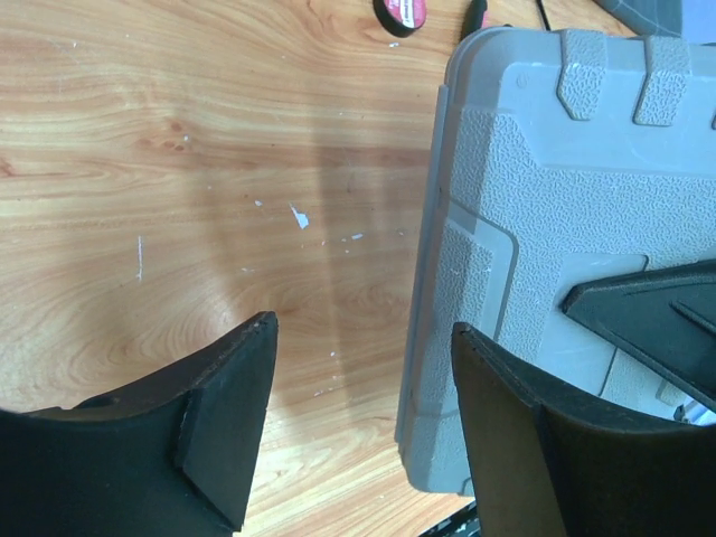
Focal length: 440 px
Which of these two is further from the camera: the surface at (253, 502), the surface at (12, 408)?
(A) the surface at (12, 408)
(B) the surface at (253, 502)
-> (B) the surface at (253, 502)
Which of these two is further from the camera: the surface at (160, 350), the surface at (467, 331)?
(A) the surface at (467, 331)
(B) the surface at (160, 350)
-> (B) the surface at (160, 350)
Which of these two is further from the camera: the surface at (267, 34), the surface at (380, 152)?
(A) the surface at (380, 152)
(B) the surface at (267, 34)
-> (A) the surface at (380, 152)
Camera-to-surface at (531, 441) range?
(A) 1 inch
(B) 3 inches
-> (B) 3 inches
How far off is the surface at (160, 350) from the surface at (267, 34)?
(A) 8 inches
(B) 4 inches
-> (A) 8 inches
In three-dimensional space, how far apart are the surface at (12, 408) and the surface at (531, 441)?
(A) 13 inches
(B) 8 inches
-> (B) 8 inches
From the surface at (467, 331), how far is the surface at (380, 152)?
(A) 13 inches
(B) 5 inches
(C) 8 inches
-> (C) 8 inches
